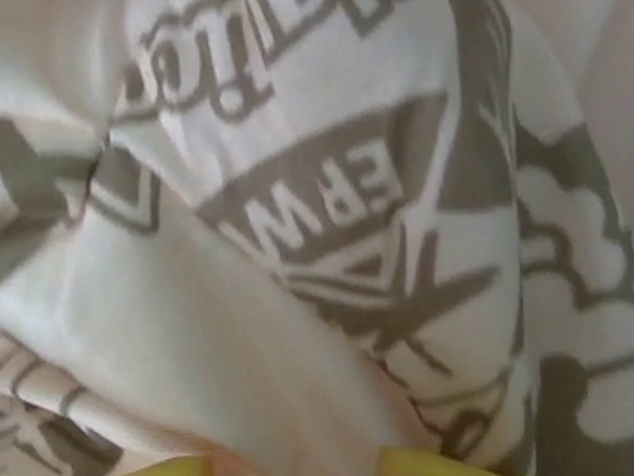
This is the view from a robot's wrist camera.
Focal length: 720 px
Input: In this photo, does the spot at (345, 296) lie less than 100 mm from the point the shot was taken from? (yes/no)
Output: Yes
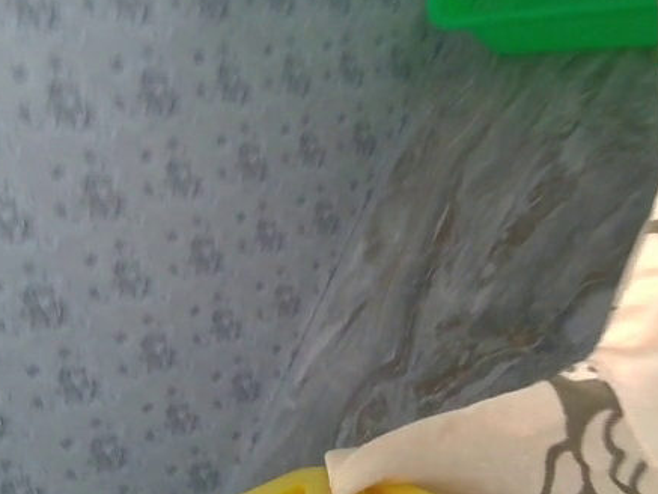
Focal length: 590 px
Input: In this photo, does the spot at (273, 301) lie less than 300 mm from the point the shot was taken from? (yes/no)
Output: No
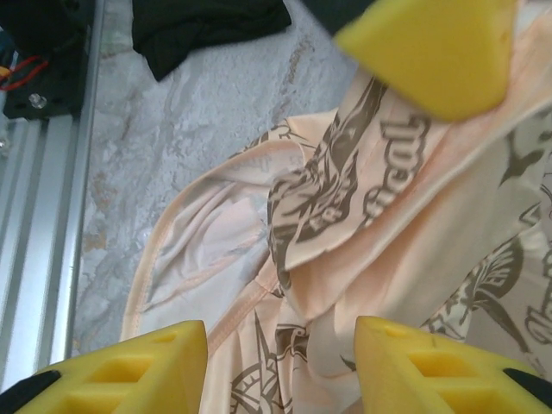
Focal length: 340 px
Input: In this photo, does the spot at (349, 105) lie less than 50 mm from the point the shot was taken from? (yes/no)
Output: No
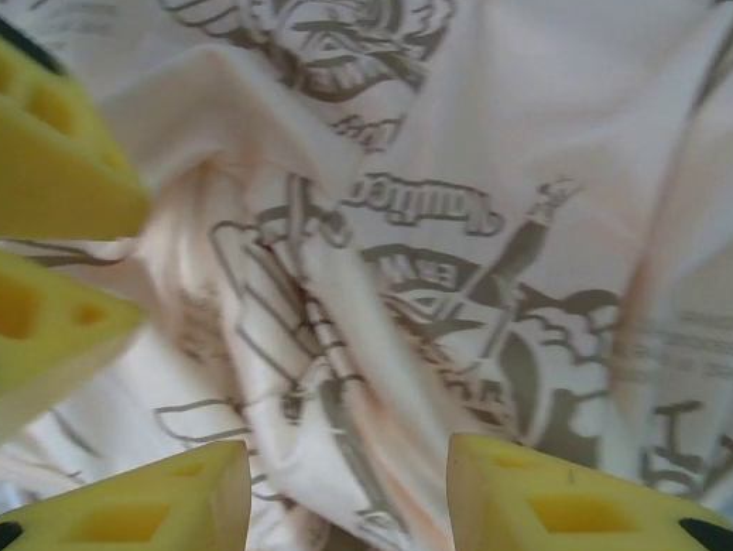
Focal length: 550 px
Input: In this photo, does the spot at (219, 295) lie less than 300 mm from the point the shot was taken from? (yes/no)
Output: Yes
